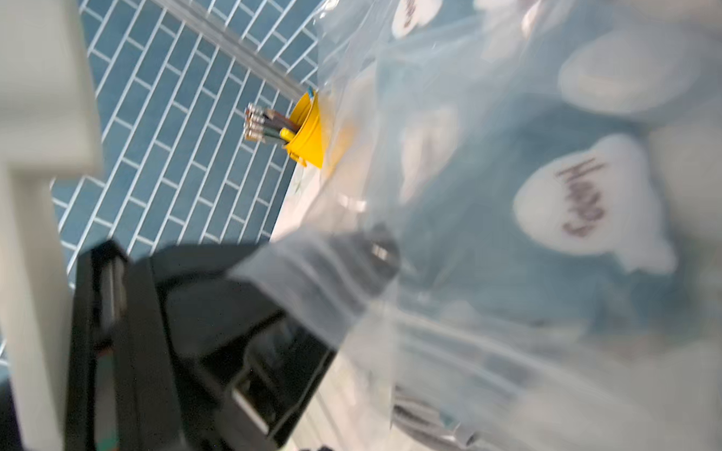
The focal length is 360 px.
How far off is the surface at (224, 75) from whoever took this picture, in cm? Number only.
80.4

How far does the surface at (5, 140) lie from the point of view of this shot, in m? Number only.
0.049

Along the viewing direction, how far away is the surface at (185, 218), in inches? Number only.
28.9

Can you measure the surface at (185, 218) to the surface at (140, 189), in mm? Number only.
103

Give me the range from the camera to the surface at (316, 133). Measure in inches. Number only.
21.7

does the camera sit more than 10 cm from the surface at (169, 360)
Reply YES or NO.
NO

